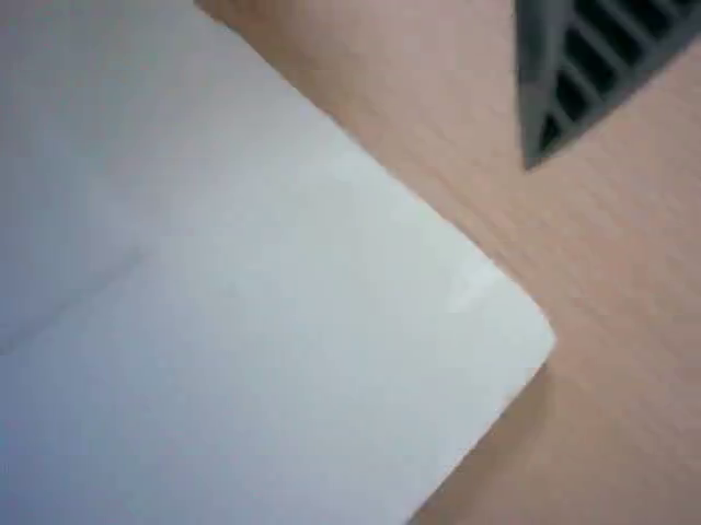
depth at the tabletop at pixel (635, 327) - 237 mm
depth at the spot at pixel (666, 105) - 205 mm
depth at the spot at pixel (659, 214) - 219 mm
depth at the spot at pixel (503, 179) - 217 mm
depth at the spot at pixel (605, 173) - 215 mm
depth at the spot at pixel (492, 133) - 211 mm
